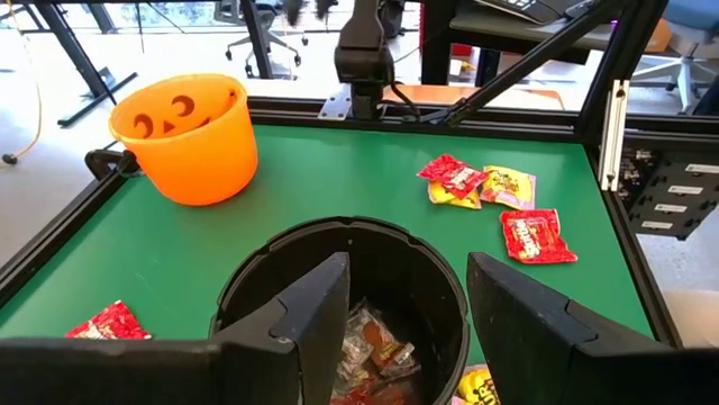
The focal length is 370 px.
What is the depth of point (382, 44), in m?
0.552
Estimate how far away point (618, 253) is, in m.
0.427
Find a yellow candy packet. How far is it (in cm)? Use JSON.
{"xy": [440, 196], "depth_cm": 48.7}
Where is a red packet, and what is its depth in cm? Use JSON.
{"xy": [530, 226], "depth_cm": 45.2}
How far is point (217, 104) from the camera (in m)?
0.557
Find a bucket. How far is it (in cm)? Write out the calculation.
Location: (191, 151)
Endpoints: (132, 151), (252, 129)
Apparent size = √((252 - 132)² + (151 - 129)²) = 122 px
Physical size ≈ 14.7 cm
Depth = focal length × physical size / apparent size = 370 × 14.7 / 122 = 44.6 cm
